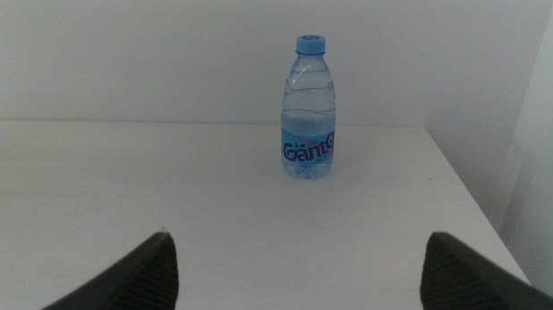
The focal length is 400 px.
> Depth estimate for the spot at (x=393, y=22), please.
The distance from the camera to the spot at (x=393, y=22) is 57.5 cm.
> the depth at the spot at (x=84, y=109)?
The spot at (x=84, y=109) is at a depth of 64.1 cm.
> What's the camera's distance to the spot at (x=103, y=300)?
The spot at (x=103, y=300) is at a depth of 8.0 cm.
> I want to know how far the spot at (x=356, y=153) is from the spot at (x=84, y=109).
Between the spot at (x=356, y=153) and the spot at (x=84, y=109), the distance is 43.0 cm.
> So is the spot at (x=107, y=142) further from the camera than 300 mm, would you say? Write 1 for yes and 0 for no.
1
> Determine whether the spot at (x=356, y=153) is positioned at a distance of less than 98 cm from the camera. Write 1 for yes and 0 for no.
1
